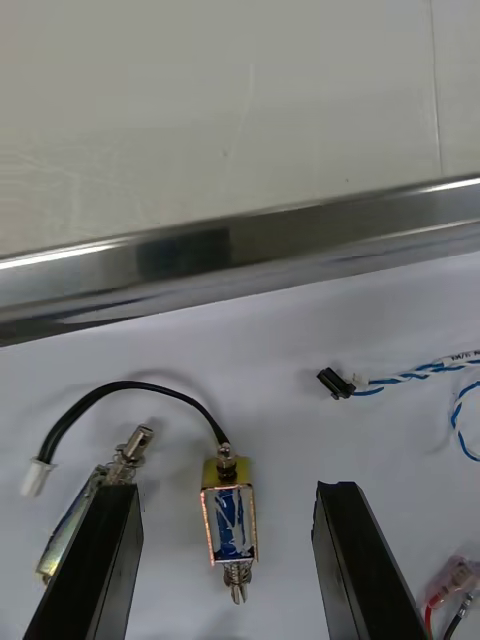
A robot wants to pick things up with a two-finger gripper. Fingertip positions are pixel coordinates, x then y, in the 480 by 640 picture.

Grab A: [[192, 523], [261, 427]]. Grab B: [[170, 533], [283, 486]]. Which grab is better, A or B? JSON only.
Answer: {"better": "B", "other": "slips"}

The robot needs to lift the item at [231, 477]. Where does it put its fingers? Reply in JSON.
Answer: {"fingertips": [[167, 507], [282, 484]]}

